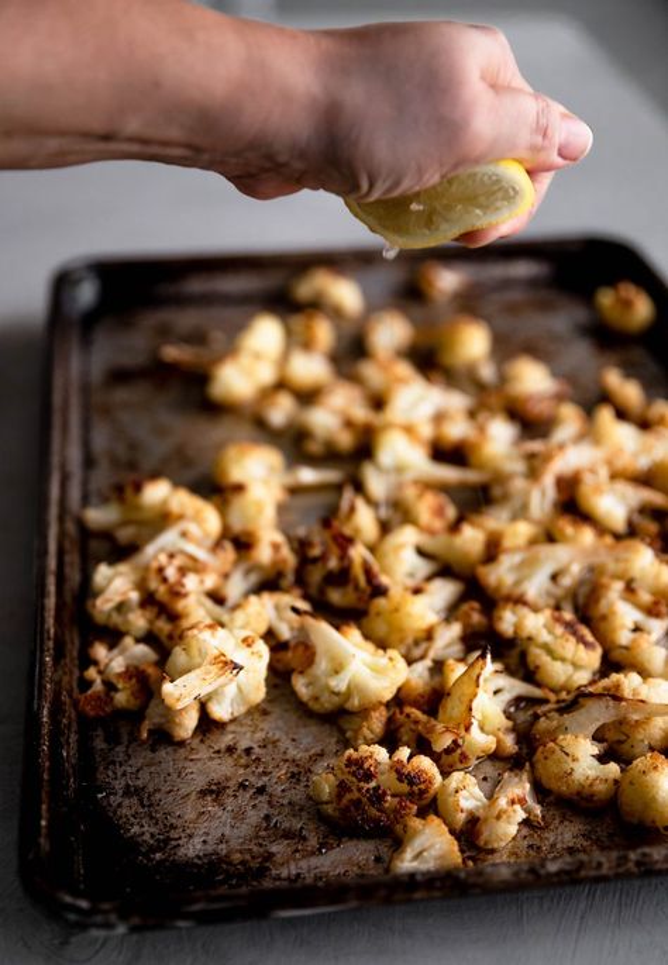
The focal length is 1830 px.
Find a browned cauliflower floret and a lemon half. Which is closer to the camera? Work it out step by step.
Browned cauliflower floret: at (151, 512), depth ≈ 69.3 cm
Lemon half: at (450, 206), depth ≈ 60.6 cm
Compare the depths: 60.6 < 69.3
Closer to the camera: lemon half
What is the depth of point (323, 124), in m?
0.569
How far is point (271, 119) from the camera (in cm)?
56.5
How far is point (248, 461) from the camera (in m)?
0.718
